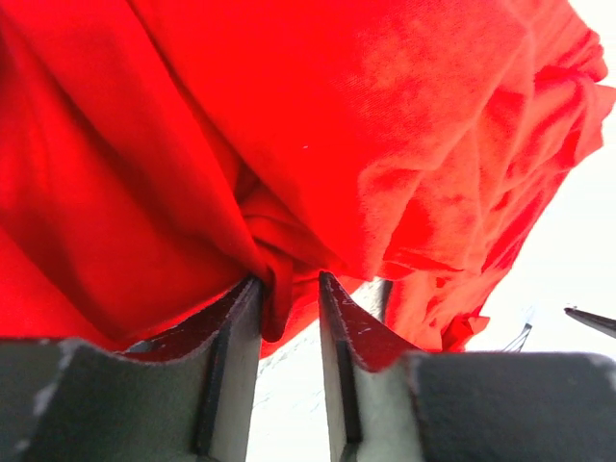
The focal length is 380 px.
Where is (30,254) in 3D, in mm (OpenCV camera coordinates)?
(-87, 7, 117)

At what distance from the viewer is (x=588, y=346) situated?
2.023 ft

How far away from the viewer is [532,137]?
0.250 m

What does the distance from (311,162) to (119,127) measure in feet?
0.199

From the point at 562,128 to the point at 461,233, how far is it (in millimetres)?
145

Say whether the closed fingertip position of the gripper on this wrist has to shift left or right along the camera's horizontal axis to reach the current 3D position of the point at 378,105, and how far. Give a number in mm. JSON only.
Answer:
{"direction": "right", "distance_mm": 30}

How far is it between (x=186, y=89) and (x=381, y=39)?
0.065 meters

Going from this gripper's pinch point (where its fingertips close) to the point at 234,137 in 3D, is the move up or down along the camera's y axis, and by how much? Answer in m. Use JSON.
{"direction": "up", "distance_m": 0.050}

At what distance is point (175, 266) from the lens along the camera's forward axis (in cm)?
13.7

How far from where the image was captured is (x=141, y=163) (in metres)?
0.120

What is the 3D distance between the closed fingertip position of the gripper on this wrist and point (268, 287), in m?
0.010

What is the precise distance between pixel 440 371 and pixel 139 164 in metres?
0.114

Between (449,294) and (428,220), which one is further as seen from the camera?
(449,294)

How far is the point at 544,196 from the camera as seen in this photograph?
0.371 meters

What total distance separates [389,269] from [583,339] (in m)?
0.609

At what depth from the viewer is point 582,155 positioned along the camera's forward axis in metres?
0.290

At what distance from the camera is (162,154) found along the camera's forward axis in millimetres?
118

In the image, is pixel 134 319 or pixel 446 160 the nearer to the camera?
pixel 134 319

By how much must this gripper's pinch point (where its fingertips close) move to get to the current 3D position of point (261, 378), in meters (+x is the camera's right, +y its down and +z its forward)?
(-0.021, 0.068, 0.072)

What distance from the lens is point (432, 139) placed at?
134 millimetres

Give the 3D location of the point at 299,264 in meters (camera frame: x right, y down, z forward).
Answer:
(-0.003, 0.013, 0.159)

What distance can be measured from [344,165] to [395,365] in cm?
10.1

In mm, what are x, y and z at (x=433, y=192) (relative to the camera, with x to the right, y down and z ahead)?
(57, -18, 169)

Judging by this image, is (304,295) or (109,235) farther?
(304,295)

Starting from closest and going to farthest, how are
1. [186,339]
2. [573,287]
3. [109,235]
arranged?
1. [186,339]
2. [109,235]
3. [573,287]

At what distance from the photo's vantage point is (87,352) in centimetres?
3.6

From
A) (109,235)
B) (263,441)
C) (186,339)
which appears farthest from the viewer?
(263,441)
